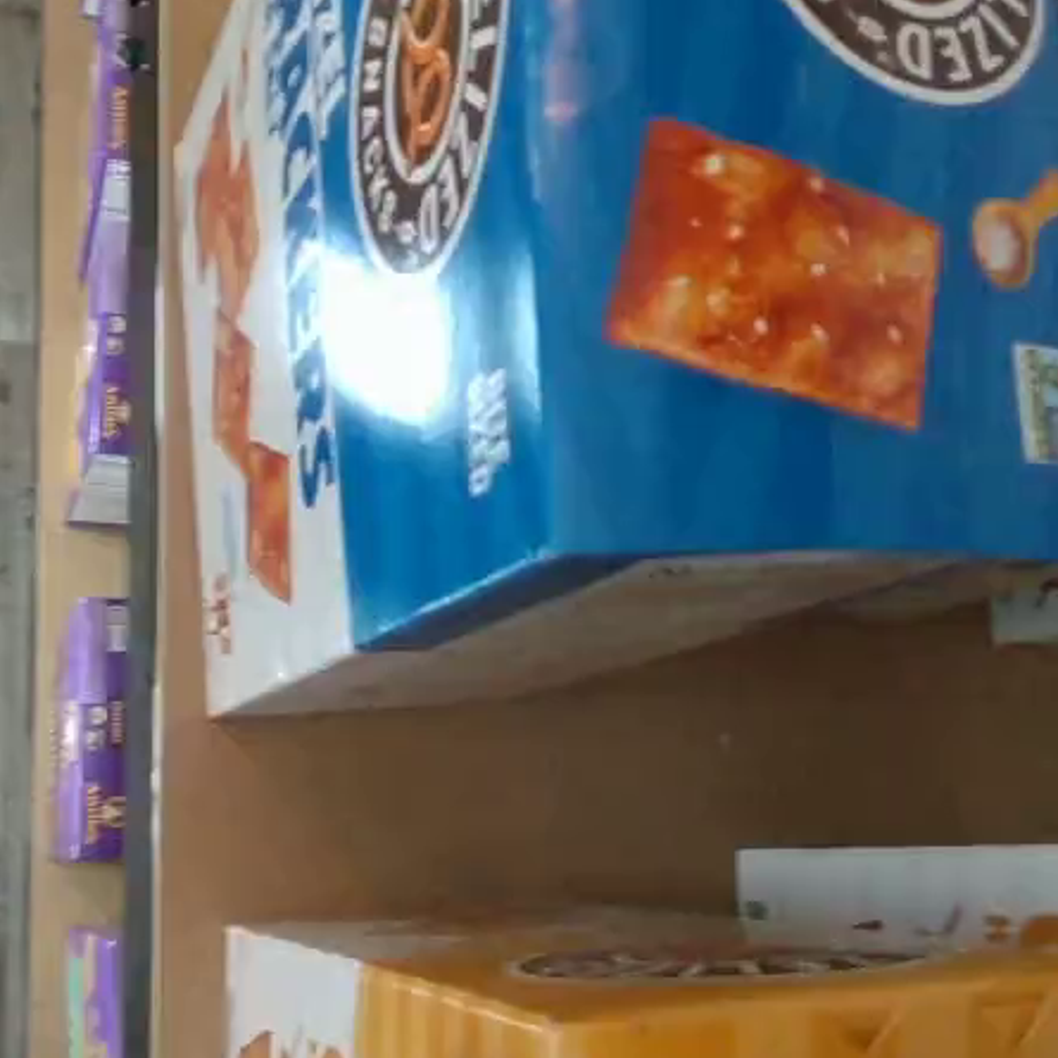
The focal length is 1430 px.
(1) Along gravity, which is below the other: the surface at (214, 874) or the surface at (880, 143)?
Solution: surface at (214, 874)
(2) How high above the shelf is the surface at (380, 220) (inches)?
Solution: 6.2
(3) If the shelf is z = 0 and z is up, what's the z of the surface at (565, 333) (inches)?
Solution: 8.3
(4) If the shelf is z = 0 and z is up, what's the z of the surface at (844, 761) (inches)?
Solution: 0.0
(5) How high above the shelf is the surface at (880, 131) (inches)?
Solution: 8.5
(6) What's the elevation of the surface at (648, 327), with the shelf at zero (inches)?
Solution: 8.4
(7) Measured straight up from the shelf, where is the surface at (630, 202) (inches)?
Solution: 8.4
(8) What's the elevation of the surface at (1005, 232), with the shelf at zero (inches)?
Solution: 8.5
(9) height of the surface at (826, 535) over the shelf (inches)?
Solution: 8.5
